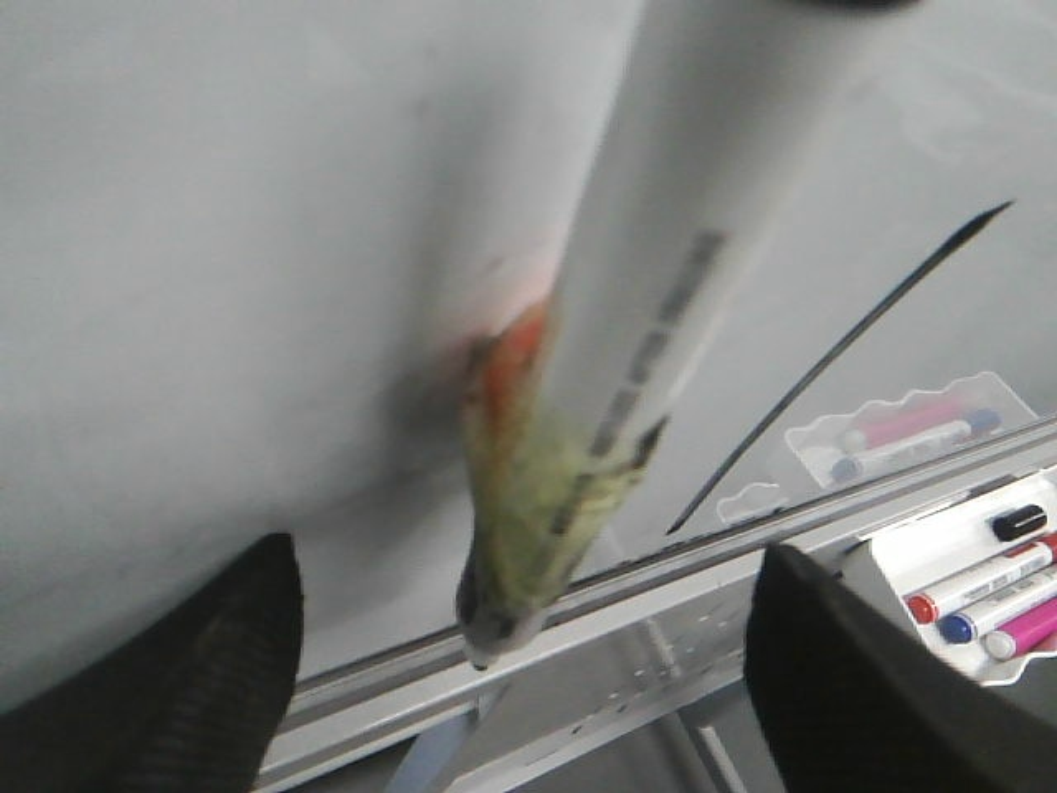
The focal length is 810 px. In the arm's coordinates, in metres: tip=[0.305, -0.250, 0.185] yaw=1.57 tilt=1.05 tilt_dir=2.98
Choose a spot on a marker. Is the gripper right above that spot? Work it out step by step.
Marker: pixel (993, 574)
Spot straight below the gripper: (526, 595)
Gap right in the image ≈ 0.342 m
Gap up in the image ≈ 0.149 m
Image right, in the arm's axes = (cos(yaw), sin(yaw)) = (cos(1.57), sin(1.57)) = (0.001, 1.000)
Image up, in the arm's axes = (-sin(yaw), cos(yaw)) = (-1.000, 0.001)
Move = gap right × image right + gap up × image up = 0.342 × (0.001, 1.000) + 0.149 × (-1.000, 0.001) = (-0.149, 0.342) m
New position = tip + move = (0.305, -0.250) + (-0.149, 0.342) = (0.156, 0.092) m
Distance to move = √((-0.149)² + 0.342²) = 0.373 m
Lined up (within 0.02 m)? 0.373 ≥ 0.02, so no
